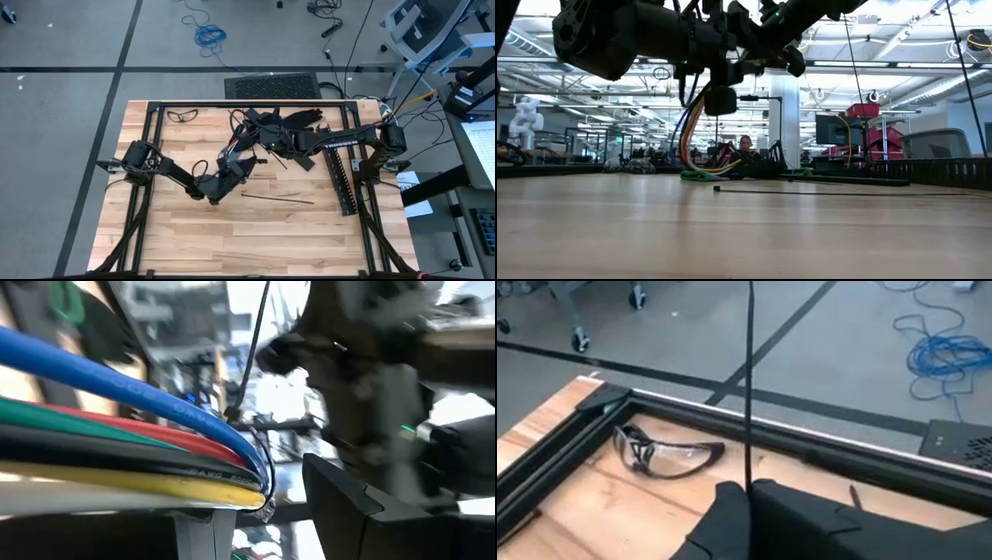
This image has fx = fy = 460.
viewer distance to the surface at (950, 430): 2.6 ft
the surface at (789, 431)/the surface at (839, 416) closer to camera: The surface at (789, 431)
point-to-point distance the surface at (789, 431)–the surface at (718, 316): 7.7 ft
